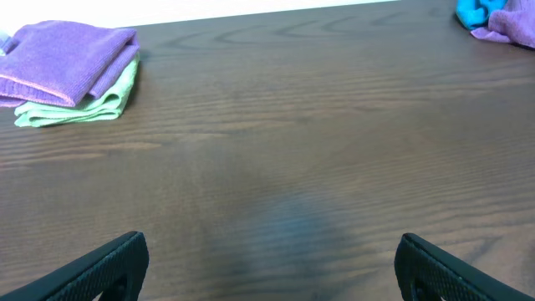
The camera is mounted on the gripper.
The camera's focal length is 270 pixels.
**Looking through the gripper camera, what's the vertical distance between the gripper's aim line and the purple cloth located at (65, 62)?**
Up: 1.0 in

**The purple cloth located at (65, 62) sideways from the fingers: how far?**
Left: 9.7 in

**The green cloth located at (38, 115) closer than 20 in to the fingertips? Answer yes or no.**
Yes

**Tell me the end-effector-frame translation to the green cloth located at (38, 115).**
Left: 10.7 in, down: 1.1 in, forward: 9.0 in

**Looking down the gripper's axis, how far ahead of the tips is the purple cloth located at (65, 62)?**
10.5 in

